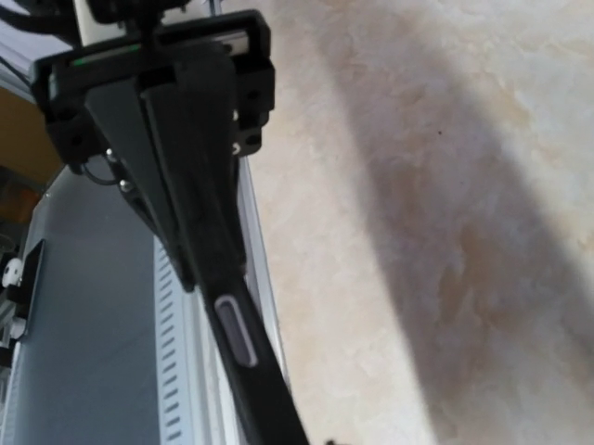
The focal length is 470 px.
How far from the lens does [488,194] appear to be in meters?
0.23

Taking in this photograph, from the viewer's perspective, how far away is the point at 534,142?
0.726 ft

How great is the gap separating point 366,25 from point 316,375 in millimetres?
263

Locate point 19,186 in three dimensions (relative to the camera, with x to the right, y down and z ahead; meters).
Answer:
(-0.530, -0.069, 0.841)

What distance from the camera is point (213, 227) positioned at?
12.3 cm

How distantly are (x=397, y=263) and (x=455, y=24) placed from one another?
0.17m

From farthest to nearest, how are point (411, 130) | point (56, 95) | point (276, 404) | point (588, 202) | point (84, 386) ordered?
point (84, 386) → point (411, 130) → point (588, 202) → point (56, 95) → point (276, 404)

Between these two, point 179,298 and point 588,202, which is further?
point 179,298

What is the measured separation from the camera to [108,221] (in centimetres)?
54.6

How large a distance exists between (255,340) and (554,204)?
6.51 inches

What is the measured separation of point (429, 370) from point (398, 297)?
4.3 centimetres

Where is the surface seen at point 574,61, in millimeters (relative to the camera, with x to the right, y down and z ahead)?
(148, -85, 220)

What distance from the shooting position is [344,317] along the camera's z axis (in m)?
0.26

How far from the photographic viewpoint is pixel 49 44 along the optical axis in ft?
2.04

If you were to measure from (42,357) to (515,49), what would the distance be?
0.60m

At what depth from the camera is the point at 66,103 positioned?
0.17 metres

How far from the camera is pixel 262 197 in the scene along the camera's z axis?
0.36 meters

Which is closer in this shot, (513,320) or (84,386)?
(513,320)

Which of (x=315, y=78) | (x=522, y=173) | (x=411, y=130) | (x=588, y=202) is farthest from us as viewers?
(x=315, y=78)

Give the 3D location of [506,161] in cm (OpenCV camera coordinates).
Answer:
(10.9, -3.1, 22.8)

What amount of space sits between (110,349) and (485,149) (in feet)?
1.21

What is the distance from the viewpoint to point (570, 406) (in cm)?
16.6

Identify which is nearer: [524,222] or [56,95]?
[56,95]
